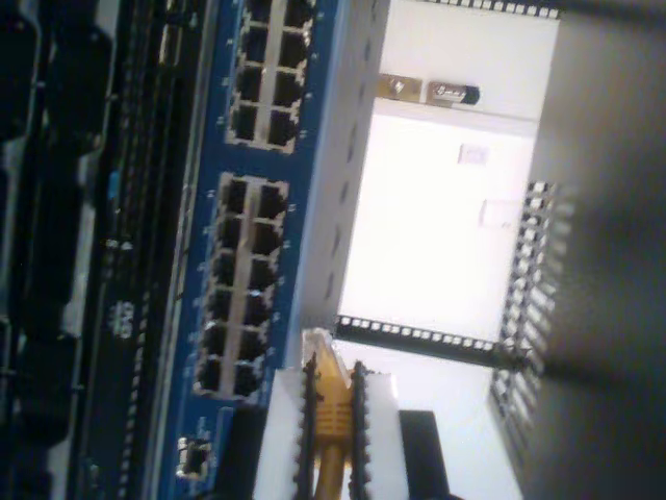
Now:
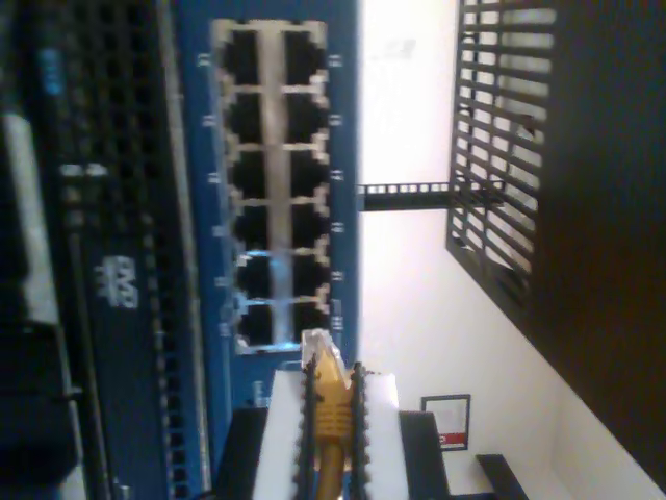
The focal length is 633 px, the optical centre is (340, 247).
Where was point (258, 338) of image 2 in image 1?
[209, 384]
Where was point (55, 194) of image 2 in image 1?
[99, 256]
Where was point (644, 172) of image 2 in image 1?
[602, 348]
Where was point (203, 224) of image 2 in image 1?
[188, 295]
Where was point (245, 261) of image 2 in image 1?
[210, 327]
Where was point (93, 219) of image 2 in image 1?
[117, 275]
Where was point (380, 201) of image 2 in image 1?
[453, 353]
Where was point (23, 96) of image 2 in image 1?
[96, 196]
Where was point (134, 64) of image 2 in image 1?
[163, 188]
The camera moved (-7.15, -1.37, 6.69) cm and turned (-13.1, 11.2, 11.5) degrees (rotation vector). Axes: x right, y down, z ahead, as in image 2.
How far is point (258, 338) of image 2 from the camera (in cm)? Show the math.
Same point in image 1: (209, 384)
Lens distortion: small
Corrected for the turn = (209, 384) rotated by (13.1, -11.2, -11.5) degrees = (96, 278)
Parallax in x = 96 - 258 = -162 px
Pixels from centre = 96 - 340 = -244 px
Depth = (focal length · move right - pixels from centre · move ahead) / parallax = (633 · (-7.15) - (-244) · 6.69) / (-162) = (-4525.95 - (-1632.36)) / (-162) = -2893.59 / (-162) = 17.9 cm
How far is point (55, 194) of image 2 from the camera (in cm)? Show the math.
Same point in image 1: (99, 256)
Lens distortion: small
Corrected for the turn = (99, 256) rotated by (13.1, -11.2, -11.5) degrees = (-69, 171)
Parallax in x = -69 - 55 = -124 px
Pixels from centre = -69 - 340 = -409 px
Depth = (focal length · move right - pixels from centre · move ahead) / parallax = (633 · (-7.15) - (-409) · 6.69) / (-124) = (-4525.95 - (-2736.21)) / (-124) = -1789.74 / (-124) = 14.4 cm
